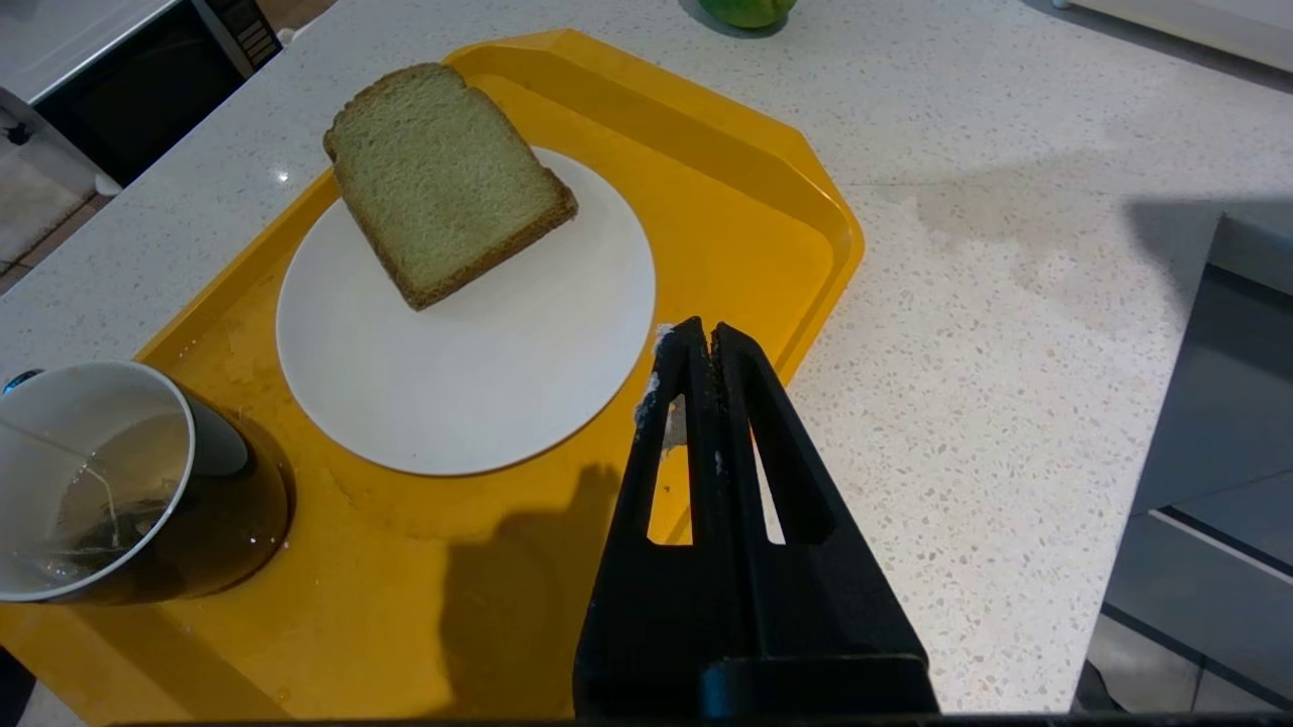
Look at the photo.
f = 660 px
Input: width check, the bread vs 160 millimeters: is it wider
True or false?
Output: False
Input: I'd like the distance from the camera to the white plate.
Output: The camera is 342 millimeters from the white plate.
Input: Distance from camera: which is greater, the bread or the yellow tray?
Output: I'd go with the bread.
